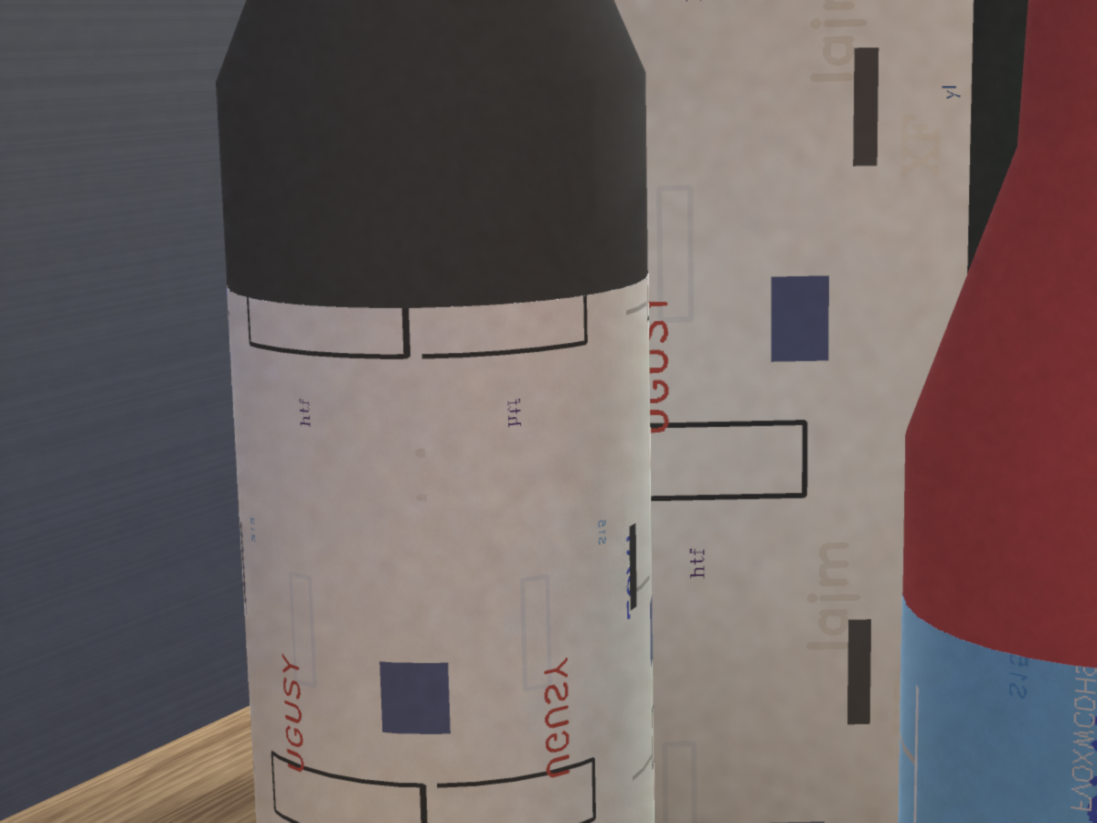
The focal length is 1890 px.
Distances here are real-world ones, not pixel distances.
Euclidean the spot at pixel (x=1052, y=477)–the spot at pixel (x=911, y=811) = 57 mm
Euclidean the spot at pixel (x=531, y=799)–the spot at pixel (x=432, y=151) = 112 mm
Euclidean the spot at pixel (x=471, y=772)–the spot at pixel (x=789, y=799) = 150 mm
